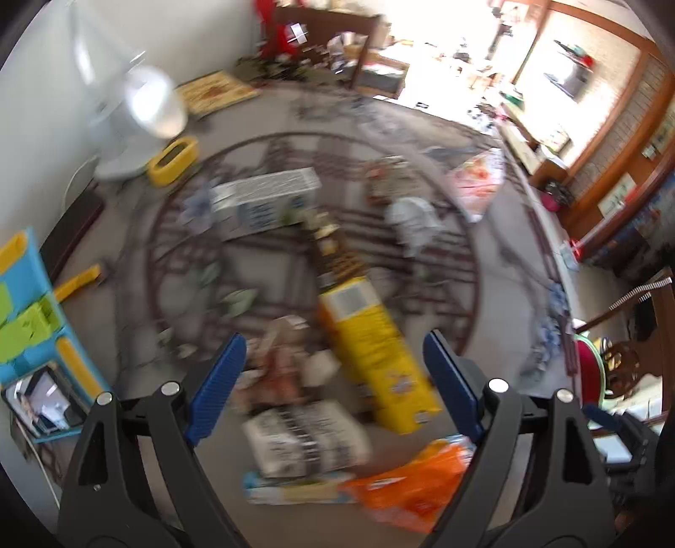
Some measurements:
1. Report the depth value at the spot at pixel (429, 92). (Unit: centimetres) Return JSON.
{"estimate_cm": 264.0}
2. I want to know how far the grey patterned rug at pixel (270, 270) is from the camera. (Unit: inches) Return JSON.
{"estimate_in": 10.7}
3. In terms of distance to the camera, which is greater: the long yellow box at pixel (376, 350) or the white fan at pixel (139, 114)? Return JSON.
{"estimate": "white fan"}
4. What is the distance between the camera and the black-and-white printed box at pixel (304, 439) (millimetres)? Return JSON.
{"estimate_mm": 156}
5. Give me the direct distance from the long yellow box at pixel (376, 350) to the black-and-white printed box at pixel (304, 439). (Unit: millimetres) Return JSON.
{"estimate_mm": 87}
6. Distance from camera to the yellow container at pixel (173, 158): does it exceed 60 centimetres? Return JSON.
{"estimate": false}
